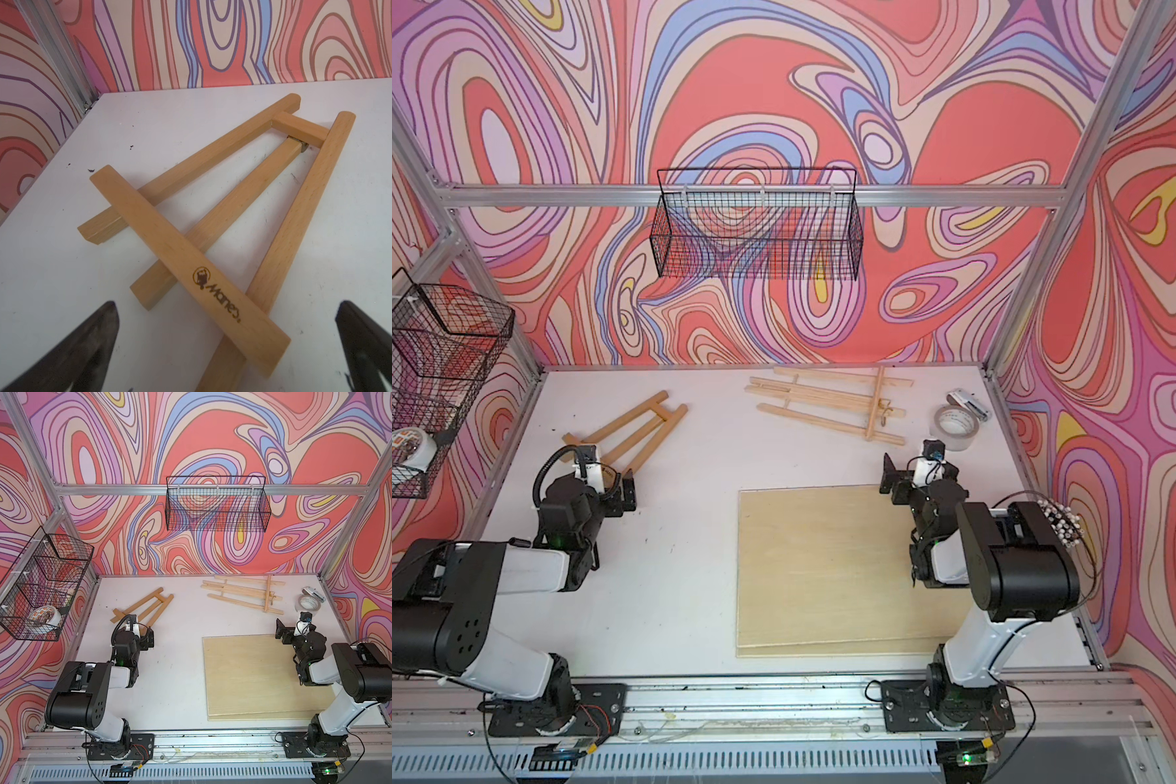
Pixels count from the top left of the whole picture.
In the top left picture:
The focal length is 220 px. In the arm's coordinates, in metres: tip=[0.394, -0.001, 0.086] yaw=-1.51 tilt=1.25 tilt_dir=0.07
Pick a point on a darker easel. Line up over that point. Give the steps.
Darker easel: at (183, 255)
Where the gripper would land: (231, 335)
Error right in the image ≈ -0.029 m
Error up in the image ≈ 0.043 m
Image right, in the arm's axes = (cos(yaw), sin(yaw)) = (cos(-1.51), sin(-1.51)) = (0.061, -0.998)
Image up, in the arm's axes = (-sin(yaw), cos(yaw)) = (0.998, 0.061)
Move = error right × image right + error up × image up = -0.029 × (0.061, -0.998) + 0.043 × (0.998, 0.061) = (0.041, 0.032) m
Target = tip + move = (0.394, -0.001) + (0.041, 0.032) = (0.435, 0.031) m
Distance to move = √(0.041² + 0.032²) = 0.052 m
Lined up to begin with (within 0.02 m)? 0.052 ≥ 0.02, so no
